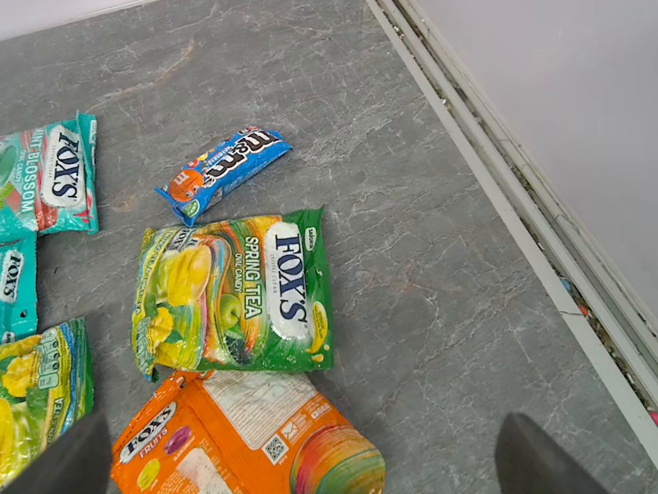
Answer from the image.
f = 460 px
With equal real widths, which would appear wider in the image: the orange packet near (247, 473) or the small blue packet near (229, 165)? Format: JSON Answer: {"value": "the orange packet"}
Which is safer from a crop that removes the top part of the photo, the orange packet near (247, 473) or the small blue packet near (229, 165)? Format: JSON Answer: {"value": "the orange packet"}
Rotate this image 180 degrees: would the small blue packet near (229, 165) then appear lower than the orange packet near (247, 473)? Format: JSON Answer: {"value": "yes"}
